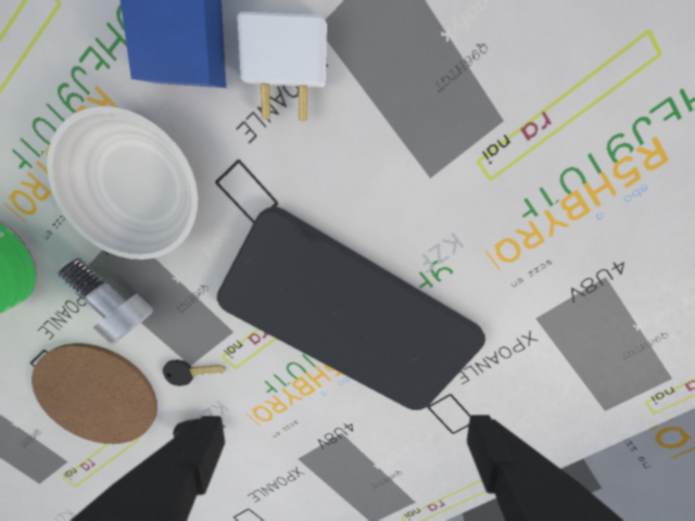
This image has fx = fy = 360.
Which is the far one, the surface at (93,242) or the block at (175,41)? -> the surface at (93,242)
What's the depth of the charger at (282,53) in this frame? -> 16.5 cm
Estimate depth: the bowl at (122,182). -> 20.3 cm
Report the depth value at the bolt at (104,301). -> 21.3 cm
